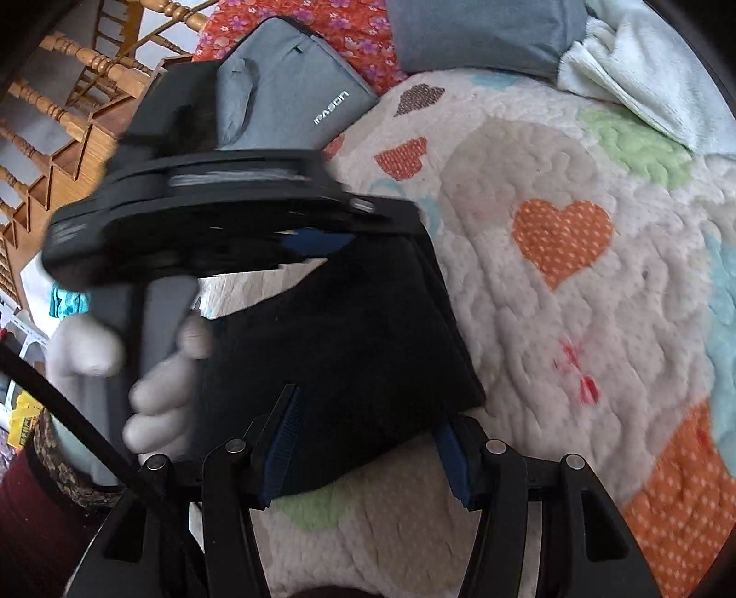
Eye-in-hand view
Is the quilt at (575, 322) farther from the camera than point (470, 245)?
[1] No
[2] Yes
[1]
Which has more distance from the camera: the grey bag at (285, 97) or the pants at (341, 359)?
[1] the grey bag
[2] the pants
[1]
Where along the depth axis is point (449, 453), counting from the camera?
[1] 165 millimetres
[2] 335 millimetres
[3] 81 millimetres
[3]
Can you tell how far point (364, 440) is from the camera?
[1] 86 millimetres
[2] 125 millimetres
[2]
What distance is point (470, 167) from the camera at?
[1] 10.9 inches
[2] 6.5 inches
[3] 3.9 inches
[2]
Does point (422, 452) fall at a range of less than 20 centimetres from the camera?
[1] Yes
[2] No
[1]
